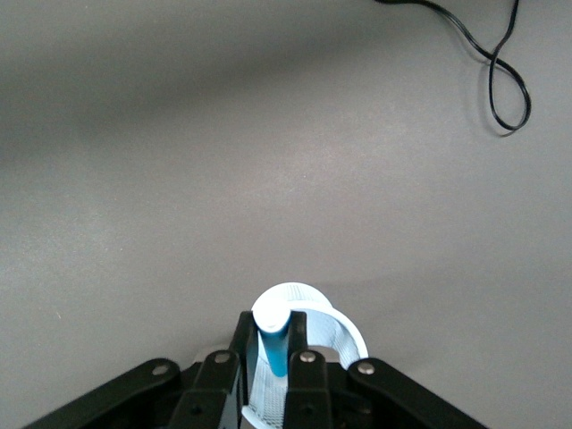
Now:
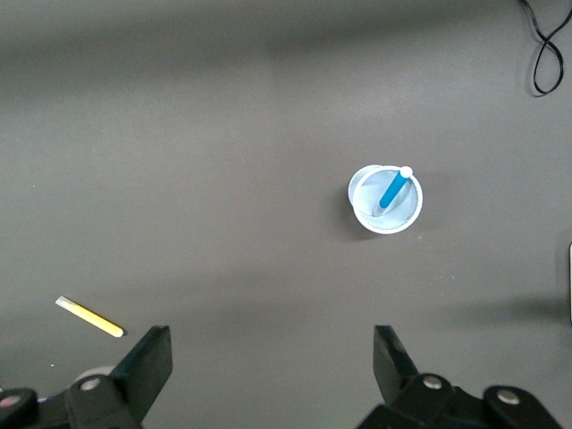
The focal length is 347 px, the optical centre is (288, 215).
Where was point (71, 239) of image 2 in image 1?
out of view
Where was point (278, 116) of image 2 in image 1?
[108, 231]
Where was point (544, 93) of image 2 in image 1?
[513, 129]
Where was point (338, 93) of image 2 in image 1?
[201, 178]
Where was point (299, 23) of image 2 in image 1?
[122, 84]
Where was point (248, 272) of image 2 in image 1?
out of view
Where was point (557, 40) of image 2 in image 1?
[506, 56]
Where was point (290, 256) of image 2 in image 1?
out of view
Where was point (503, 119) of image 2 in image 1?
[467, 176]
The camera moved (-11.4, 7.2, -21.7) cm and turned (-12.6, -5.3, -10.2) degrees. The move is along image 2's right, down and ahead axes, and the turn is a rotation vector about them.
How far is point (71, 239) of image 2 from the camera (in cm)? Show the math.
Same point in image 1: out of view, so can't triangulate
Depth by eye ≈ 60.5 cm
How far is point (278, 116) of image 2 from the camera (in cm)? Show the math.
Same point in image 1: (108, 231)
Lens distortion: small
Corrected for the turn = (108, 231) rotated by (12.6, 5.3, 10.2) degrees = (150, 126)
Parallax in x = 150 − 278 = -128 px
Pixels from centre = 150 − 288 = -138 px
Depth = (focal length × move right − pixels from centre × move ahead) ÷ parallax = (347 × (-11.4) − (-138) × (-21.7)) ÷ (-128) = (-3955.8 − 2994.6) ÷ (-128) = -6950.4 ÷ (-128) = 54.3 cm
